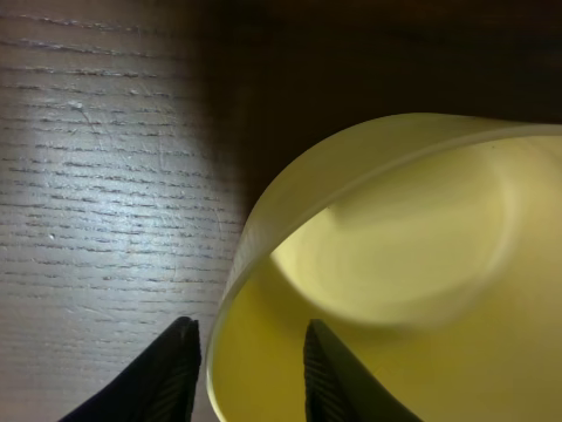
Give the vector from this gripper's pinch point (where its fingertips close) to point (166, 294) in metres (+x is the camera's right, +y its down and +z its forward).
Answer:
(-0.032, -0.004, 0.039)

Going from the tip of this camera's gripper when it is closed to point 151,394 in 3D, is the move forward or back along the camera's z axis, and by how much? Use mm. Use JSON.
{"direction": "back", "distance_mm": 38}

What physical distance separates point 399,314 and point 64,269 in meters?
0.121

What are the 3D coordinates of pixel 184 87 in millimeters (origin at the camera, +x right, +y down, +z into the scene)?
(-25, -32, 98)

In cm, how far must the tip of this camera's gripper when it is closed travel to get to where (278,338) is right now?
4.1

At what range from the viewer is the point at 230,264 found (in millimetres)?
131

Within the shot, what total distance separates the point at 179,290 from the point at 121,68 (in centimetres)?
7.6

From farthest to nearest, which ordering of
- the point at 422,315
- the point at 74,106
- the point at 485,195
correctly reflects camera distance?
1. the point at 422,315
2. the point at 485,195
3. the point at 74,106

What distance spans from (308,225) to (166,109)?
5.6cm

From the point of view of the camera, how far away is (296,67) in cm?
10.0

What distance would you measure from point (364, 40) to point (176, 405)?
0.097m

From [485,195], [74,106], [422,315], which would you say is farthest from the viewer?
[422,315]

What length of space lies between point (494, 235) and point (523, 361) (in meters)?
0.039

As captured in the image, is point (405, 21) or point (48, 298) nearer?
point (405, 21)

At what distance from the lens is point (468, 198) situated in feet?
0.411

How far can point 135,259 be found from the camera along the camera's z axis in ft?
0.404

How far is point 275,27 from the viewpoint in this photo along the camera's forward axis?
0.309 feet

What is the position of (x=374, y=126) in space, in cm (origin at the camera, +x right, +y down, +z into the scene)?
(2.5, -2.3, 10.4)

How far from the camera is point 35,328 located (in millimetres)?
132

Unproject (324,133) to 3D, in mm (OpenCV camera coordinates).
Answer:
(12, -22, 111)

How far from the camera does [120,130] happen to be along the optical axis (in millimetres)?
100

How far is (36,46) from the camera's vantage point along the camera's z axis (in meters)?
0.086

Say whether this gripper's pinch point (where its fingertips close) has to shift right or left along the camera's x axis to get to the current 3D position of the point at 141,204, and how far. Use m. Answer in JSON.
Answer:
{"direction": "left", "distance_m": 0.034}

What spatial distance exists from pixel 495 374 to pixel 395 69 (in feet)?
0.327

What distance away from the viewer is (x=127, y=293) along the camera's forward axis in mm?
130

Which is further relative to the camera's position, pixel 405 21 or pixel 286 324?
pixel 286 324

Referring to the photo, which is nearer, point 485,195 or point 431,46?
point 431,46
